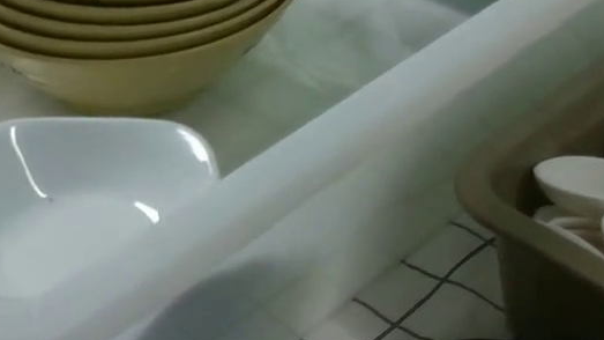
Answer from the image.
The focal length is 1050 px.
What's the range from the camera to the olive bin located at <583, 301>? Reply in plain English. About 44.1 centimetres from the camera.
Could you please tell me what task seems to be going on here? It may be sorting or arranging tableware, though no clear action is visible in this photo.
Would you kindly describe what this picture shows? It shows some yellowish bowls at the top left, a glossy white dish below them, a long pale bar-like object running diagonally across the view, and a brownish container holding white spoon-like items at the right, near a white surface with dark grid lines.
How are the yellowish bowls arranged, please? They are nested inside one another in a stack.
